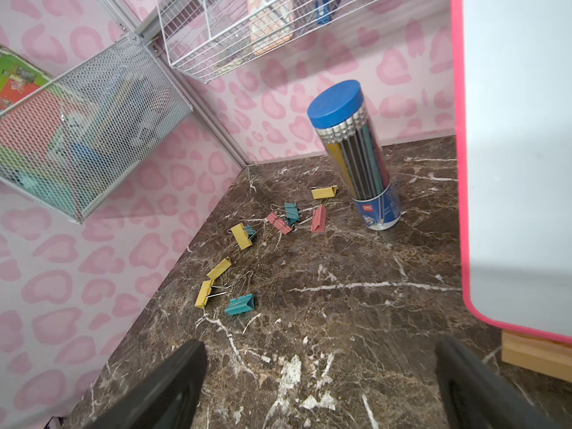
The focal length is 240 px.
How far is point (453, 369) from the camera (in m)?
0.082
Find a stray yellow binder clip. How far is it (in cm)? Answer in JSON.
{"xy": [225, 264], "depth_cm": 52.0}
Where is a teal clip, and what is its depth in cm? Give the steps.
Pixel: (241, 304)
Opposite edges: (225, 310), (253, 301)
Size in pixels = √((253 - 225)² + (310 - 301)²) = 29 px
True size ≈ 5.2 cm
Distance from the camera = focal length · true size / size in pixels = 240 · 5.2 / 29 = 43.0 cm
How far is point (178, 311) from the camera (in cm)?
52.0
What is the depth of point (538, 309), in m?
0.185
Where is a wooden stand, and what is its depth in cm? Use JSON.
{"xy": [546, 353], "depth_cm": 18.0}
